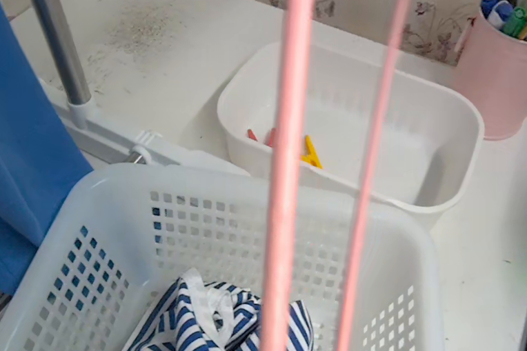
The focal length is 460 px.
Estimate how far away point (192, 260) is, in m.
0.39
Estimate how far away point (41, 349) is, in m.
0.30
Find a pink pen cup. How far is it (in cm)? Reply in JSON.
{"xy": [508, 69], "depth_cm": 46.1}
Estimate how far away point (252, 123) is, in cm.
51.7
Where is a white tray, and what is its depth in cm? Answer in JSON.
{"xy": [434, 124], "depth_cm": 49.5}
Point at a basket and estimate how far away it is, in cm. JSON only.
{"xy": [145, 222], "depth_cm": 36.8}
